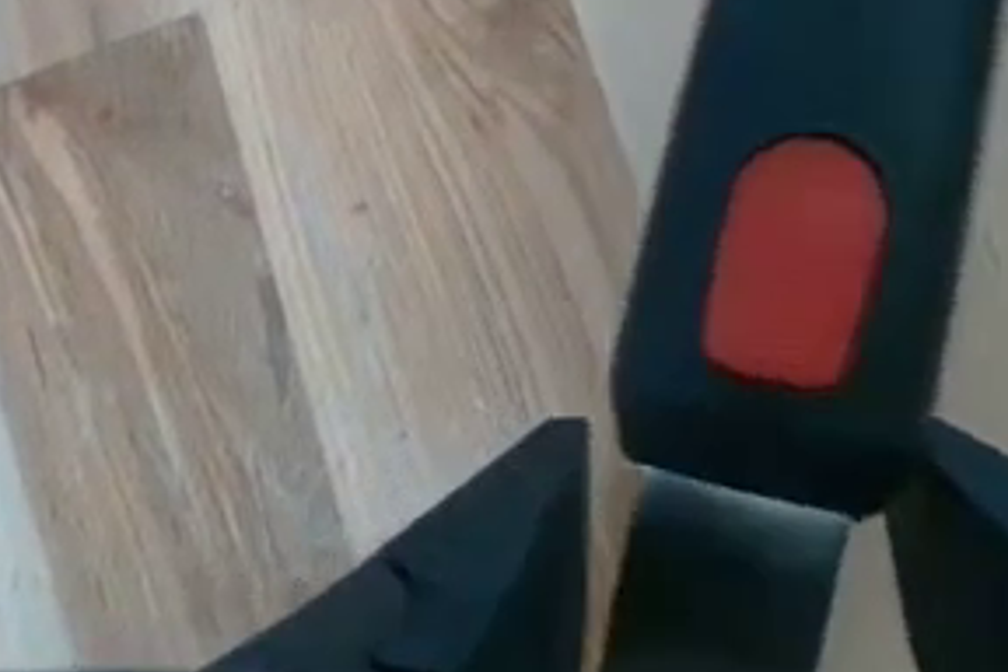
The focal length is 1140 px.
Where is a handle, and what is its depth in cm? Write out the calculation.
Pixel: (803, 236)
Edges: (709, 18), (989, 80)
Size in pixels = sqrt((989 - 709)^2 + (80 - 18)^2) = 287 px
Physical size ≈ 2.1 cm
Distance = focal length * physical size / size in pixels = 1140 * 2.1 / 287 = 8.3 cm
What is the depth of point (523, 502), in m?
0.083
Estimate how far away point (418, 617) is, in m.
0.066
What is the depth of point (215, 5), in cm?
14.0
